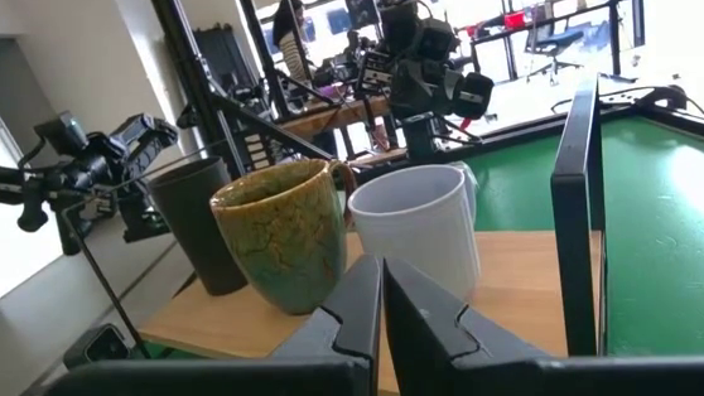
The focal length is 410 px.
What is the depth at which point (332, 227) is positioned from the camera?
334mm

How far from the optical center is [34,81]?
354.3 centimetres

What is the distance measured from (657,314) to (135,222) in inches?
34.82

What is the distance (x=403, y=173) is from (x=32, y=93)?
4313mm

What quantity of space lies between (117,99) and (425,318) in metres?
4.08

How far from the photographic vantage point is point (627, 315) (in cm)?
31.3

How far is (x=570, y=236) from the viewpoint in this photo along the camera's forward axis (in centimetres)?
15.4

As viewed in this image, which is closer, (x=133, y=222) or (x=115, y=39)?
(x=133, y=222)

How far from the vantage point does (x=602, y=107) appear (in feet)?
2.48

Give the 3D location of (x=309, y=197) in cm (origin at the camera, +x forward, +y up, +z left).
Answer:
(31.1, 0.0, 3.2)

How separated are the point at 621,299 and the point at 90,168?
2.577ft

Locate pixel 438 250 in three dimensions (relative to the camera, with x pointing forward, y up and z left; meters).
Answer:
(0.281, -0.036, -0.059)

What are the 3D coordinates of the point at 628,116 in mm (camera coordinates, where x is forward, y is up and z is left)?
(738, 148, -503)

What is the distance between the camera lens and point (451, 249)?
0.28 m

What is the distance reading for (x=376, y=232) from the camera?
0.28 metres

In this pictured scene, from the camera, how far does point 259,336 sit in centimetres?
34.3

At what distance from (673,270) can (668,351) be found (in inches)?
4.02

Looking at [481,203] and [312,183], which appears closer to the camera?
[312,183]

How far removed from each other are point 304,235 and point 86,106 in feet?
13.21

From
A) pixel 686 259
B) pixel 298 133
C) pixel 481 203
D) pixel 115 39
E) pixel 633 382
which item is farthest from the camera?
pixel 115 39

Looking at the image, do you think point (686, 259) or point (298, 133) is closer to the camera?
point (686, 259)

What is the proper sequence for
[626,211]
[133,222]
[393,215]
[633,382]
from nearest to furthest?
1. [633,382]
2. [393,215]
3. [626,211]
4. [133,222]

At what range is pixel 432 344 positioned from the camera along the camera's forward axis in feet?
0.22
